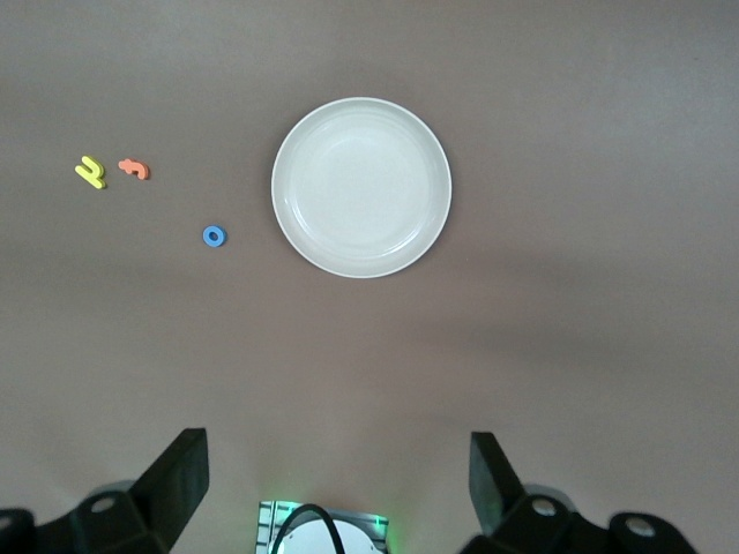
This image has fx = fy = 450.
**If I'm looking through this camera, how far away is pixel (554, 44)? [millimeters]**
464 millimeters.

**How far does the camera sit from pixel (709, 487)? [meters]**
0.629 meters.

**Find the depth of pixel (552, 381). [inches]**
23.1 inches.

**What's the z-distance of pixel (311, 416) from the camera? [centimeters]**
61.3 centimeters.

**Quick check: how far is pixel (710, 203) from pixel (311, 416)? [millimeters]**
559 millimeters.

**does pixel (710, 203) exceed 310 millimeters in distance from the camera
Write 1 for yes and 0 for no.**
1

